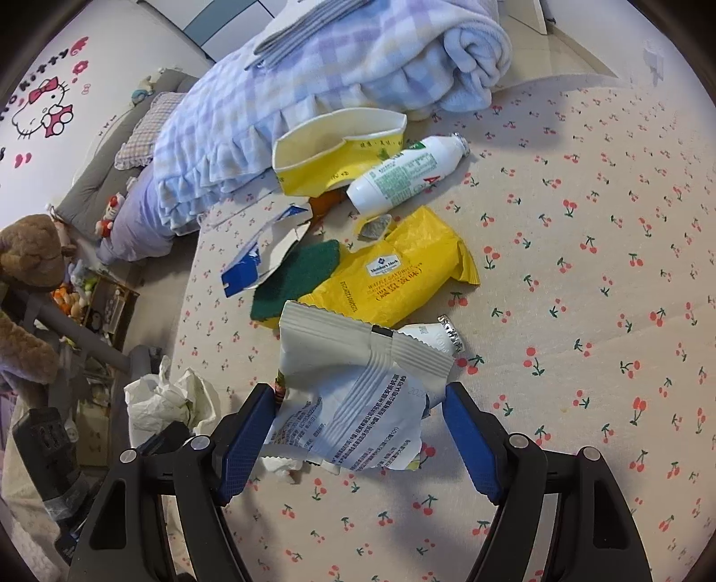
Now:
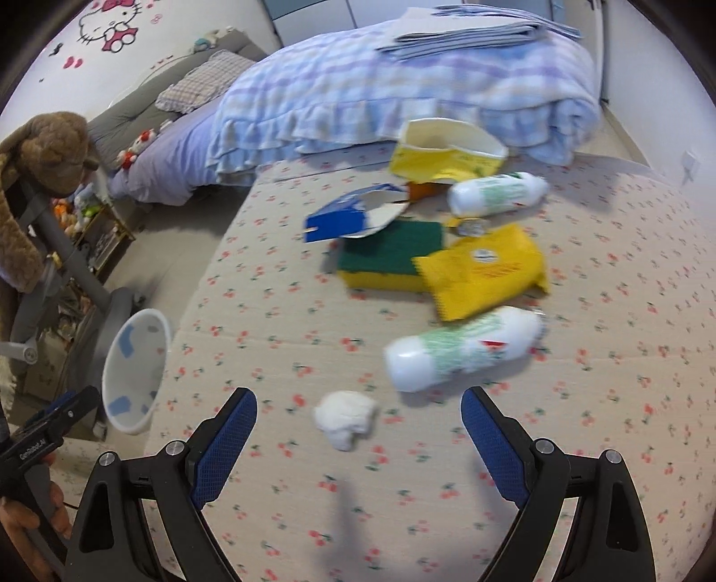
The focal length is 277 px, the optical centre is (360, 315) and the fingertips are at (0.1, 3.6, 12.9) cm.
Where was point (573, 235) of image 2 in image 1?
[511, 191]
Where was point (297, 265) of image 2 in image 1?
[236, 314]
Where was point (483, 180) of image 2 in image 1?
[377, 168]
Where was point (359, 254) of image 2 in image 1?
[265, 301]
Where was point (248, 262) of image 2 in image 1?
[202, 318]
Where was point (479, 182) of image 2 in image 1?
[373, 173]
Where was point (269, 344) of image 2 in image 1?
[227, 394]
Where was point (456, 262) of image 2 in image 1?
[344, 287]
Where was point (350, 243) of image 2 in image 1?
[256, 290]
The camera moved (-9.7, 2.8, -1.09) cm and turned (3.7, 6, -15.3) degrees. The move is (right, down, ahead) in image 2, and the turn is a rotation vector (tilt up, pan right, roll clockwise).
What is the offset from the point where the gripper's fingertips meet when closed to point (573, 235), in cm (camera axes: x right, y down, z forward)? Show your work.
Same point in image 1: (511, 191)
Lens distortion: too large to triangulate
Estimated depth ~ 21.4 cm
Right of the camera ~ 22.1 cm
Down from the camera ~ -8.3 cm
Offset = (right, down, depth) - fingertips = (22.1, -8.3, 21.4) - (0.1, 3.6, 12.9) = (22.0, -11.9, 8.5) cm
Would closing now pinch that exact spot? no
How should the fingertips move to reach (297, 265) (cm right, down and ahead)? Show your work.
Same point in image 1: (236, 314)
Lens distortion: too large to triangulate
Estimated depth ~ 27.7 cm
Right of the camera ~ -6.5 cm
Down from the camera ~ -5.1 cm
Offset = (right, down, depth) - fingertips = (-6.5, -5.1, 27.7) - (0.1, 3.6, 12.9) = (-6.6, -8.7, 14.8) cm
Would closing now pinch that exact spot? no
